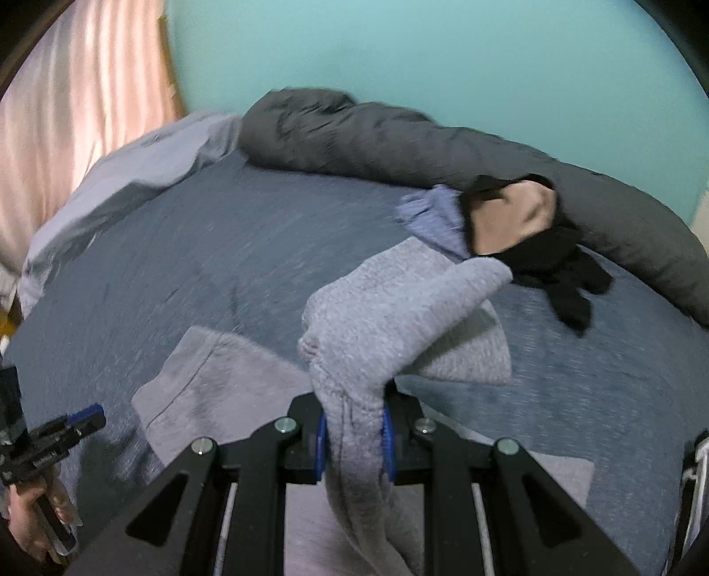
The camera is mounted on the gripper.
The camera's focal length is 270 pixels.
- Is there a dark grey duvet roll in view?
- Yes
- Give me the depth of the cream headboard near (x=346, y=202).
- Cream headboard not found
